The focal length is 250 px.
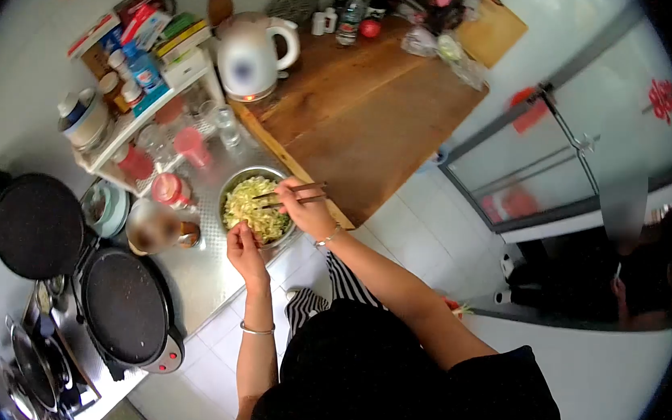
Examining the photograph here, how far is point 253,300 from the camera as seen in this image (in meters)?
0.387

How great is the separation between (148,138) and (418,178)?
1468mm

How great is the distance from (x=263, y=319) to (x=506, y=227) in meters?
1.760

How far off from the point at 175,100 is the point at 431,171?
1.513 metres

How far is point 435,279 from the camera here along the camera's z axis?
1.555m

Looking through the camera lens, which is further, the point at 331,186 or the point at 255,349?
the point at 331,186

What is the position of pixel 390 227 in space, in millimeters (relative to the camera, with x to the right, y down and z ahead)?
(346, 112, 1534)

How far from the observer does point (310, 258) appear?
1.304 meters

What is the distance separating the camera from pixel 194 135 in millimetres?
530

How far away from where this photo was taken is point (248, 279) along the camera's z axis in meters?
0.393

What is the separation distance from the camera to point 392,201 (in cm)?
152.9

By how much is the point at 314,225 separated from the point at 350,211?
0.256 metres

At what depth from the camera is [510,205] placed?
1361 mm

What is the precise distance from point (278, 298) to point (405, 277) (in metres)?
1.044

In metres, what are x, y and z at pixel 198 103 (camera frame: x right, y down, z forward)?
(-0.400, -0.314, 0.595)

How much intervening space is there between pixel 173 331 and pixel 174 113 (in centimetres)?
60.6

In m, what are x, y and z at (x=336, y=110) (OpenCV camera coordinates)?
(0.004, -0.285, 0.670)

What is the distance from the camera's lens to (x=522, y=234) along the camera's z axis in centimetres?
145.0

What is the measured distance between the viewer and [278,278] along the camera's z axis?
1276 millimetres
